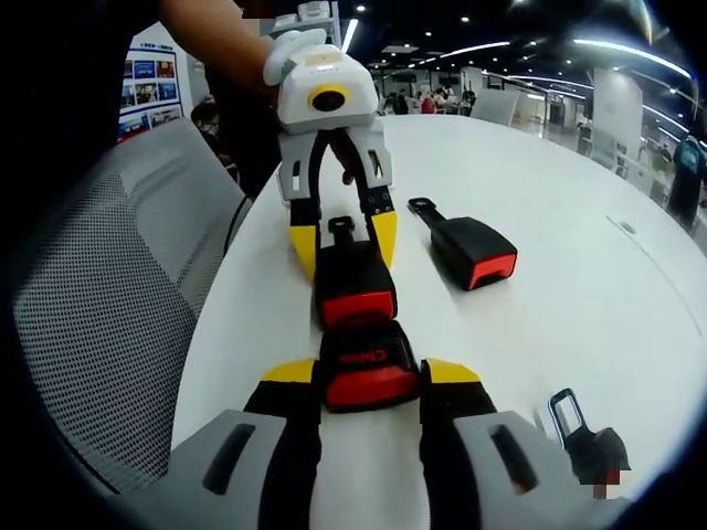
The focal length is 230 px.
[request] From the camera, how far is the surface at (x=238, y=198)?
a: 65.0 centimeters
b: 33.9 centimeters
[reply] b
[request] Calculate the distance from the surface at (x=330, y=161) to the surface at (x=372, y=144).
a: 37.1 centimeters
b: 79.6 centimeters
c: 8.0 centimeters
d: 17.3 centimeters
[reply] a
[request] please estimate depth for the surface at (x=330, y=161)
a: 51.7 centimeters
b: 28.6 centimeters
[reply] a
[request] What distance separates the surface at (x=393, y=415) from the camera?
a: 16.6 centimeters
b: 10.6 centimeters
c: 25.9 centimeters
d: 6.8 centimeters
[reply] b
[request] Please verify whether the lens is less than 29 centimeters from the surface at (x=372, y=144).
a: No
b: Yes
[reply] b
